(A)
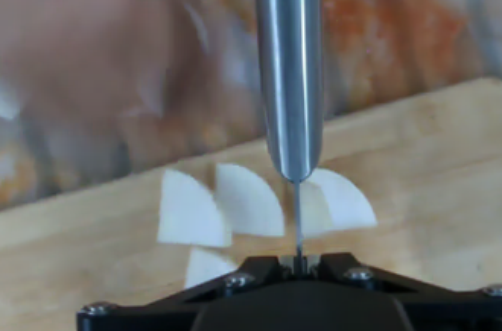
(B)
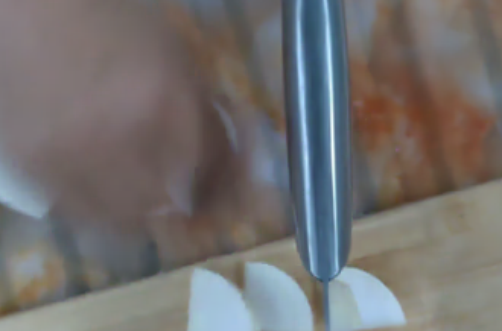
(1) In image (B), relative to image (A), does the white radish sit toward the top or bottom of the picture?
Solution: bottom
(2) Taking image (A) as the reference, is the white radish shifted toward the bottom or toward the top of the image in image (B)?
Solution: toward the bottom
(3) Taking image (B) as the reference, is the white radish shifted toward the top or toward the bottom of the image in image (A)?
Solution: toward the top
